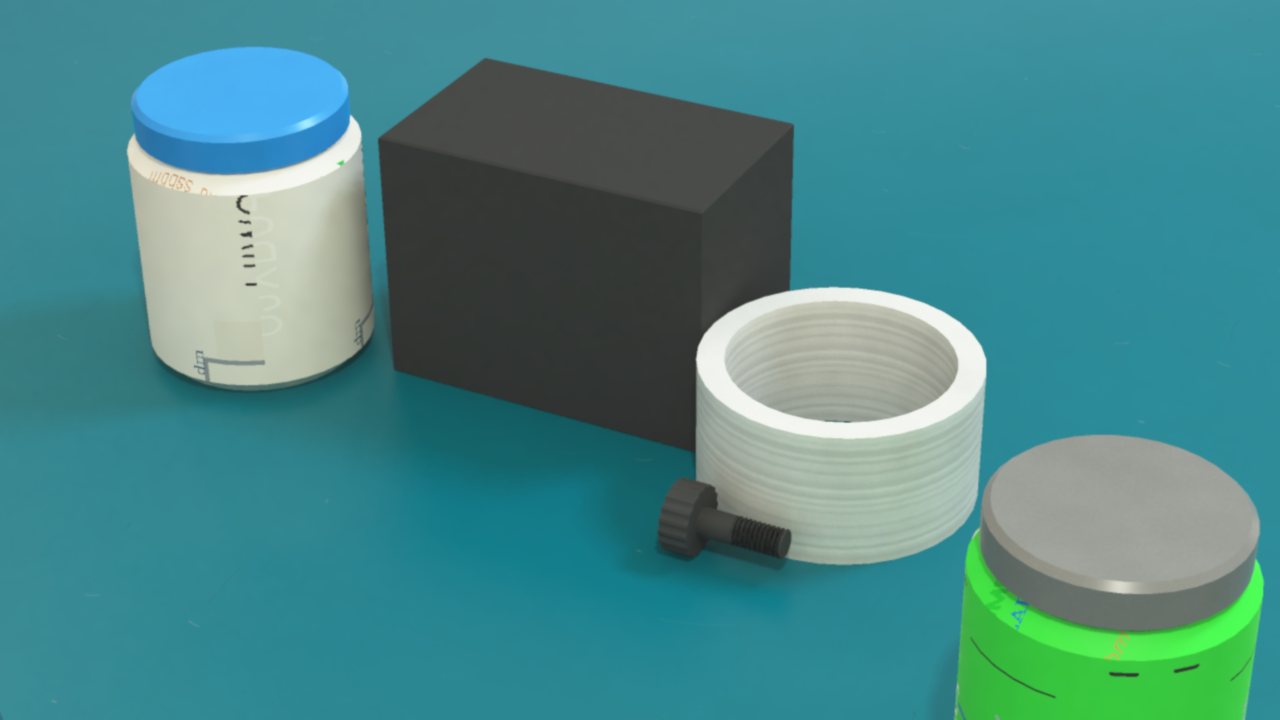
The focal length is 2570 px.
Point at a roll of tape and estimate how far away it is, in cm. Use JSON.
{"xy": [842, 378], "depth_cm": 88.0}
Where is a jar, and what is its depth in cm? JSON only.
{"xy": [251, 217], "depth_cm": 86.7}
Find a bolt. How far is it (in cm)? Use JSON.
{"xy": [704, 522], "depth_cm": 81.2}
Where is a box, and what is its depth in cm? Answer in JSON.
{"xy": [578, 241], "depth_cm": 85.2}
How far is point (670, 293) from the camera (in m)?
0.845
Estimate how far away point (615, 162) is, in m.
0.853
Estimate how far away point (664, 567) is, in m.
0.817
